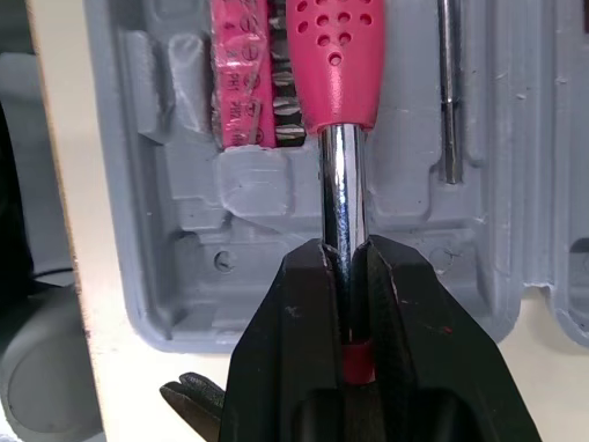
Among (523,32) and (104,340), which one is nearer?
(523,32)

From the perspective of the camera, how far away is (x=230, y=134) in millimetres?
134

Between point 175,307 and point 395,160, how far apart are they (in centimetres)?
8.5

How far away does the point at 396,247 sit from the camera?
9.0 cm

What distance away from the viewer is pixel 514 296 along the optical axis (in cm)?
12.4

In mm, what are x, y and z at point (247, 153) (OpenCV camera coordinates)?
(-14, -20, 133)

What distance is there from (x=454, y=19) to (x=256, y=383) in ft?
0.35

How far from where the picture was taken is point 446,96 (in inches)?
4.83

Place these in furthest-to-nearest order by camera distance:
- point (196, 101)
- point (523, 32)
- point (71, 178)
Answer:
point (71, 178) > point (196, 101) > point (523, 32)

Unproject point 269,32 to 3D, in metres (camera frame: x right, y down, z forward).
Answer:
(-0.007, -0.054, 0.129)

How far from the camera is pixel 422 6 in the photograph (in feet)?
0.39

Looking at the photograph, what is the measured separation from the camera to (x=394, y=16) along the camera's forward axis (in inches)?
4.77

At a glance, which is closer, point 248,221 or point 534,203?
point 534,203

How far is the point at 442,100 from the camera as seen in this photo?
123 millimetres

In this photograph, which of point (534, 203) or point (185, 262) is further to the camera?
point (185, 262)

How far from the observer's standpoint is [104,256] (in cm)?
16.4

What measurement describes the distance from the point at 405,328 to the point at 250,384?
0.02 m

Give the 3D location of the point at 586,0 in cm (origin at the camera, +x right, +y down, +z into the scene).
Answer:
(7.5, -5.7, 11.4)

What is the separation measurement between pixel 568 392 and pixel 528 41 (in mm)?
106

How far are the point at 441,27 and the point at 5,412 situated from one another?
10.71 inches

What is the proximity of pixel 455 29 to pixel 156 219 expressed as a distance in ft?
0.34

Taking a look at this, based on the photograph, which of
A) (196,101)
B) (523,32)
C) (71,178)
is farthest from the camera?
(71,178)

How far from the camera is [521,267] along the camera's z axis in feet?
0.40
